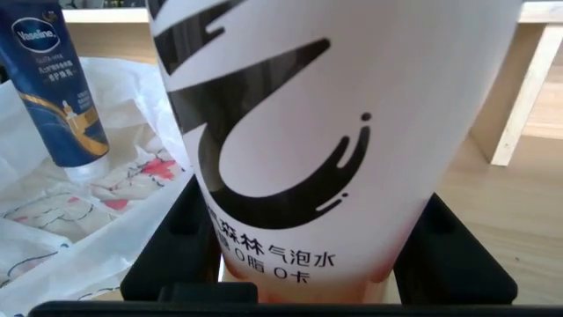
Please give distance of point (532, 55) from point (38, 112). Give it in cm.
50.3
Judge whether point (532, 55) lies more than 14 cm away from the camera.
yes
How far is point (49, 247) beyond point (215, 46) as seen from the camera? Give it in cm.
19.3
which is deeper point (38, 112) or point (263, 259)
point (38, 112)
